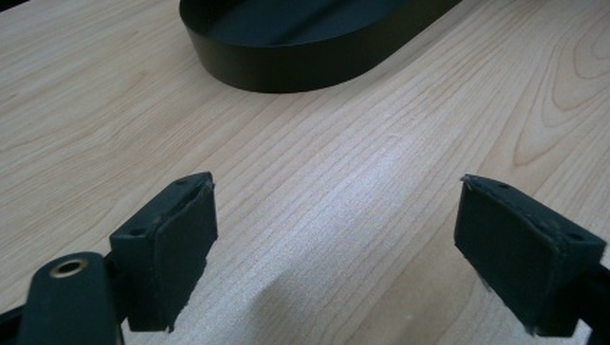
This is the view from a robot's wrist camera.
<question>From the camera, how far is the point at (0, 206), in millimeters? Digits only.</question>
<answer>161</answer>
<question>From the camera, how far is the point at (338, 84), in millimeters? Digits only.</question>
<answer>186</answer>
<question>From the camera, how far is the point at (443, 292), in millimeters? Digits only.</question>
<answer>111</answer>
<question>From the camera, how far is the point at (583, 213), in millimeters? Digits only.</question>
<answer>121</answer>
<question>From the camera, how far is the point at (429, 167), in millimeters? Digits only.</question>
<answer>143</answer>
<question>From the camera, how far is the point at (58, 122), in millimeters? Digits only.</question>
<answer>197</answer>
